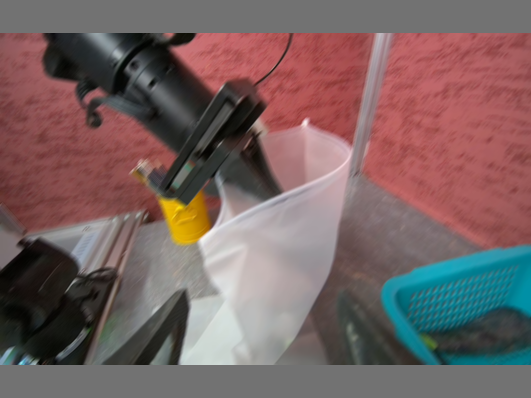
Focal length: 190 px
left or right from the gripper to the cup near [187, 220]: left
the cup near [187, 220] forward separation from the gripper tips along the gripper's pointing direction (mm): 268
